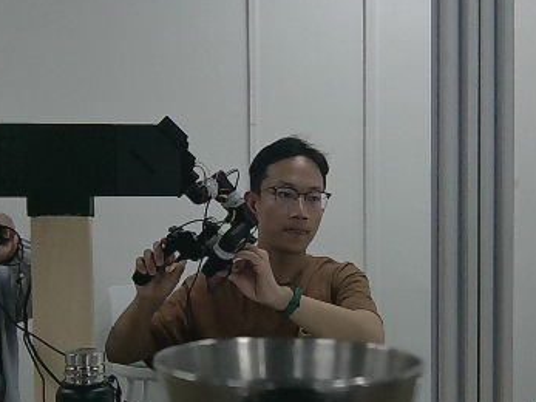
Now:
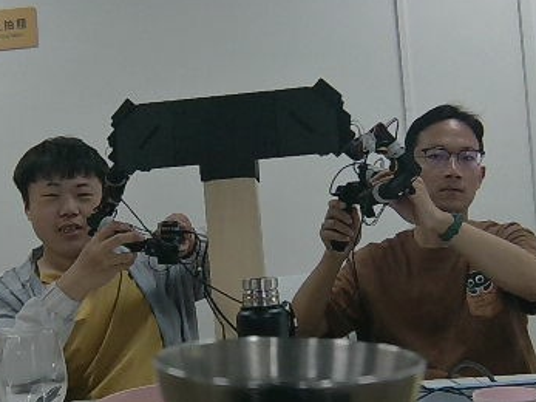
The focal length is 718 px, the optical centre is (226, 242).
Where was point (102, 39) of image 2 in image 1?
out of view
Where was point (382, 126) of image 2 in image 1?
[223, 174]
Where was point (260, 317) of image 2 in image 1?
[82, 397]
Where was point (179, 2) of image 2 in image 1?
out of view
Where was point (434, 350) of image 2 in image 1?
hidden
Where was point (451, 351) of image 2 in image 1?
hidden
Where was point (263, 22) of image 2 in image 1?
[111, 15]
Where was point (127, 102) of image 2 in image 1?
out of view
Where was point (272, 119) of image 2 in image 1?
[111, 155]
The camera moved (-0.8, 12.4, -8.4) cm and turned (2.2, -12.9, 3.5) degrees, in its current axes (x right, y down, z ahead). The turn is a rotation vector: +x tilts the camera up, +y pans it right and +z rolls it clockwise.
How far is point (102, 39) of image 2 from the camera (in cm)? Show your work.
Same point in image 1: out of view, so can't triangulate
Estimated depth ~ 267.2 cm
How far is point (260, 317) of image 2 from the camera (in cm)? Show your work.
Same point in image 1: (82, 397)
Lens distortion: small
Without the rotation = (82, 397) rotated by (-2.2, 12.9, -3.5) degrees = (255, 427)
Disparity in y = 427 - 317 = 110 px
Pixels from centre = 427 - 242 = 185 px
Depth = (focal length * move down - pixels from centre * move ahead) / disparity = (718 * 12.4 - 185 * (-8.4)) / 110 = (8903.2 - (-1554)) / 110 = 10457.2 / 110 = 95.1 cm
